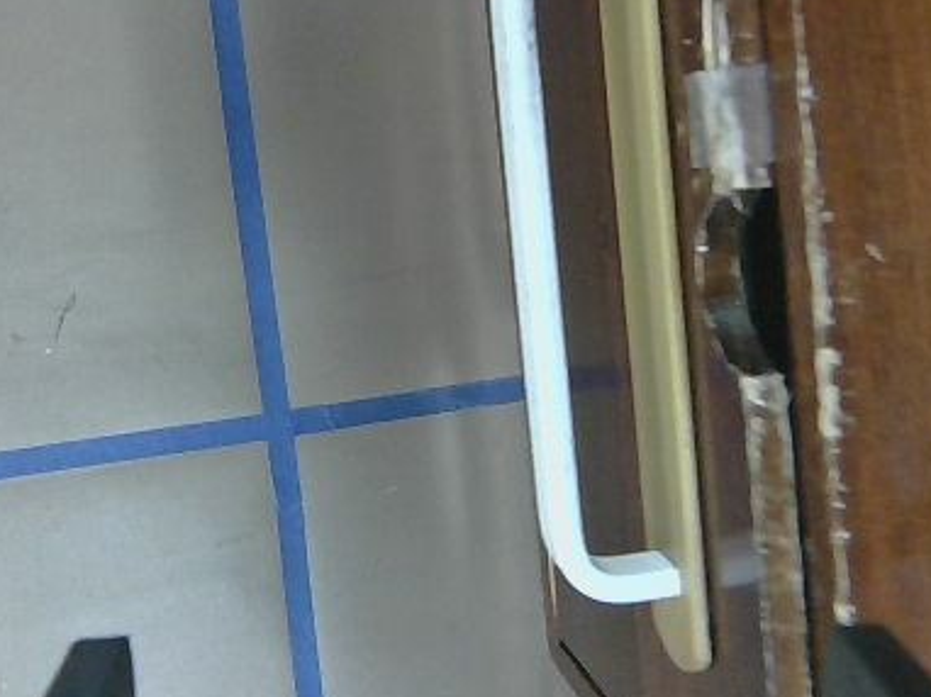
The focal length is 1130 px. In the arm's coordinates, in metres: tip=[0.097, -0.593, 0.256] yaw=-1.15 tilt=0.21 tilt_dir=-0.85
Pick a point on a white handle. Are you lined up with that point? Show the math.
White handle: pixel (639, 576)
Spot straight below the gripper: (284, 372)
Error right in the image ≈ 0.069 m
Error up in the image ≈ -0.027 m
Image right, in the arm's axes = (cos(yaw), sin(yaw)) = (cos(-1.15), sin(-1.15)) = (0.408, -0.913)
Image up, in the arm's axes = (-sin(yaw), cos(yaw)) = (0.913, 0.408)
Move = error right * image right + error up * image up = 0.069 * (0.408, -0.913) + (-0.027) * (0.913, 0.408) = (0.004, -0.074) m
Goal = tip + move = (0.097, -0.593) + (0.004, -0.074) = (0.101, -0.667) m
Distance to move = sqrt(0.004^2 + (-0.074)^2) = 0.074 m
Lined up (within 0.02 m)? 0.074 >= 0.02, so no
